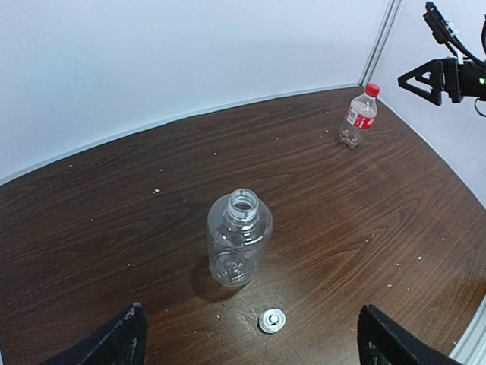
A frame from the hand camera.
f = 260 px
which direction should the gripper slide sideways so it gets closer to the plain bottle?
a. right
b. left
b. left
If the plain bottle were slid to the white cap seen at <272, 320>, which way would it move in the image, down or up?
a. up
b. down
b. down
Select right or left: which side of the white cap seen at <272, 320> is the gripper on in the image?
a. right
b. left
b. left
